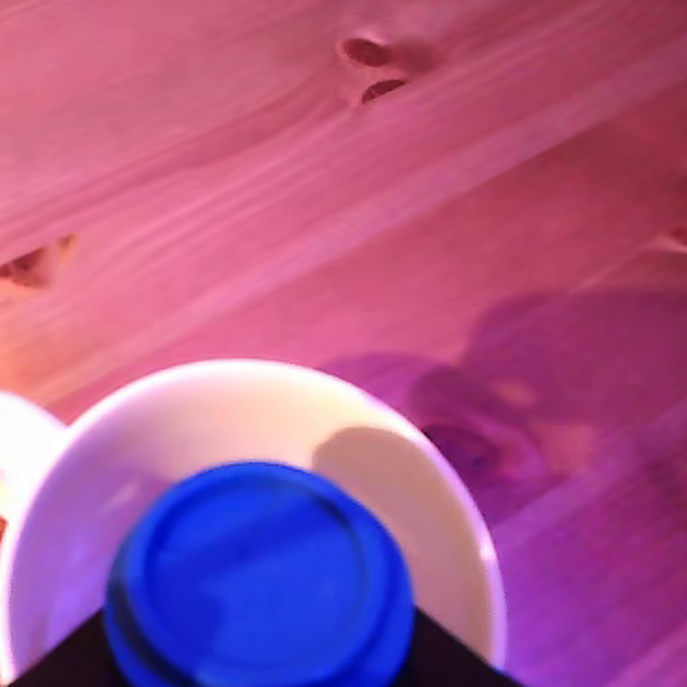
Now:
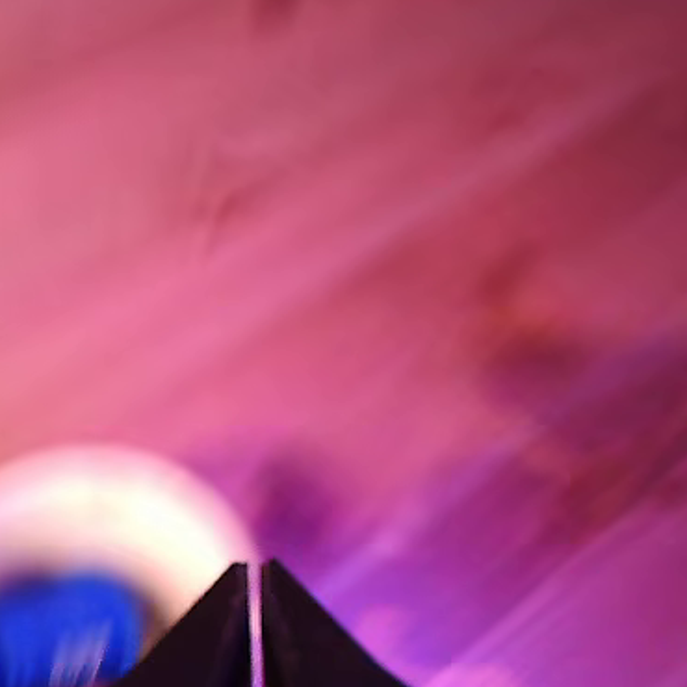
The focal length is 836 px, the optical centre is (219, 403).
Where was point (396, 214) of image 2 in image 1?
[586, 92]
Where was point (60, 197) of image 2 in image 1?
[176, 61]
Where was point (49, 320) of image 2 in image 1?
[164, 205]
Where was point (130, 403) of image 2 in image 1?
[263, 309]
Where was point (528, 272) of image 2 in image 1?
out of view
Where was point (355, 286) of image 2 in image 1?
[538, 177]
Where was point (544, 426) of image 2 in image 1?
out of view
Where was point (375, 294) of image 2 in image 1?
[563, 187]
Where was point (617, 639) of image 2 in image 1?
out of view
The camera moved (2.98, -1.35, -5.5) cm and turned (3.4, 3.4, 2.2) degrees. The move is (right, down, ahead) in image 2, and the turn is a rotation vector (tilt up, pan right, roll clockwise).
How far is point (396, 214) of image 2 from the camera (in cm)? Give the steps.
Match in image 1: (586, 92)
Lens distortion: small
With the camera's turn undone = (586, 92) rotated by (-3.4, -3.4, -2.2) degrees = (511, 142)
Disparity in x = 511 - 396 = 115 px
Pixels from centre = 511 - 219 = 292 px
Depth = (focal length * move right - pixels from centre * move ahead) / disparity = (836 * 2.98 - 292 * (-5.5)) / 115 = (2491.28 - (-1606)) / 115 = 4097.28 / 115 = 35.6 cm
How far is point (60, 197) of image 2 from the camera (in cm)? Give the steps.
Match in image 1: (176, 61)
Lens distortion: small
With the camera's turn undone = (176, 61) rotated by (-3.4, -3.4, -2.2) degrees = (116, 119)
Disparity in y = 119 - 197 = -78 px
Pixels from centre = 119 - 403 = -284 px
Depth = (focal length * move down - pixels from centre * move ahead) / disparity = (836 * (-1.35) - (-284) * (-5.5)) / (-78) = (-1128.6 - 1562) / (-78) = -2690.6 / (-78) = 34.5 cm
